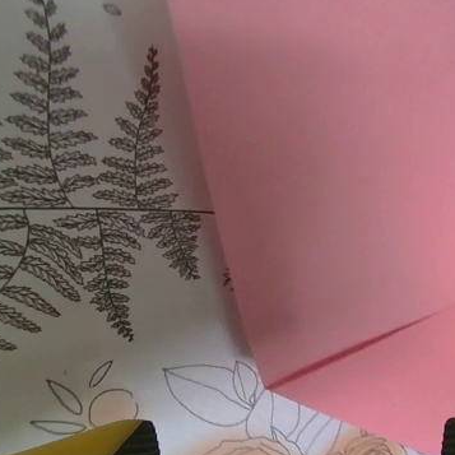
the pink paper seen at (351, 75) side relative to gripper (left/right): Right.
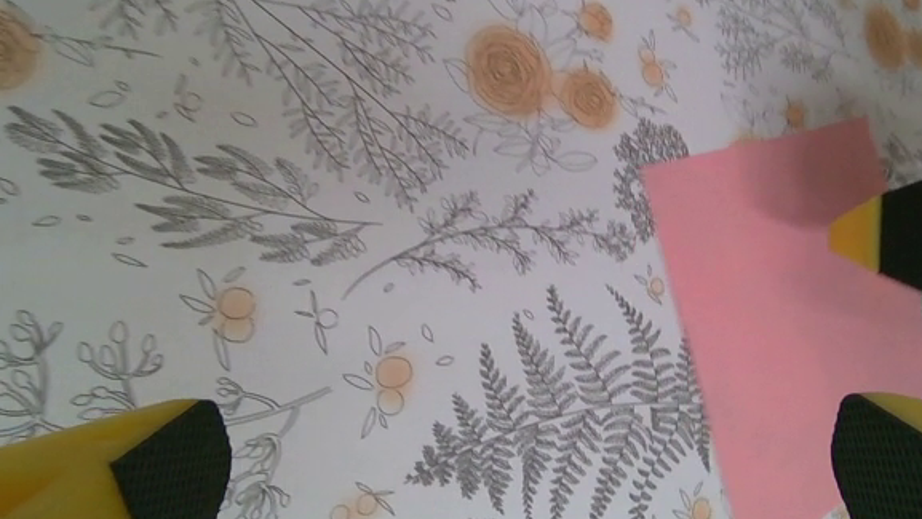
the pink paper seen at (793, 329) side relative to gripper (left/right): Right.
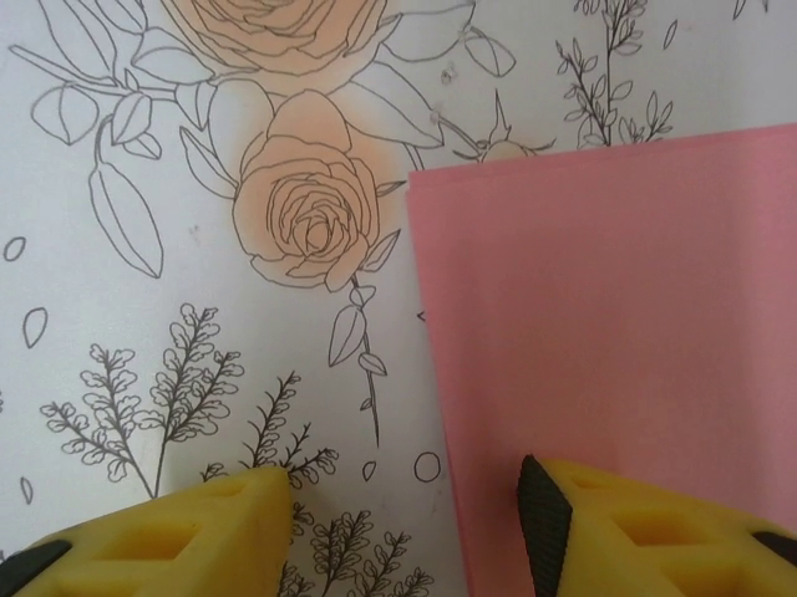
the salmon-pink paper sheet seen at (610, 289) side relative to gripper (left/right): Right.
